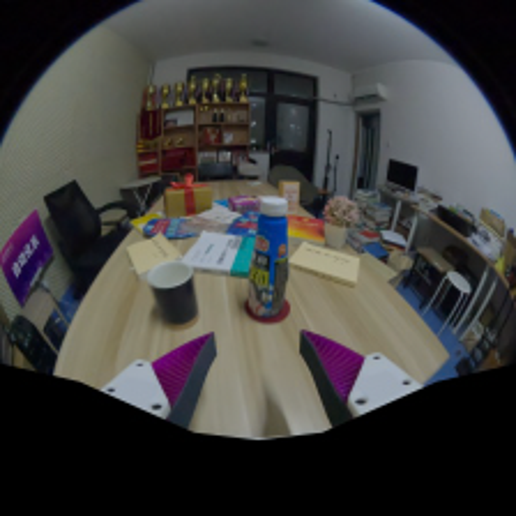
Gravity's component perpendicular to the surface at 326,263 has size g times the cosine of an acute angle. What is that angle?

1 degree

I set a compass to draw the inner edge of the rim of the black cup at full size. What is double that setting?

6.9 cm

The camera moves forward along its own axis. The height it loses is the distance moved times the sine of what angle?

30 degrees

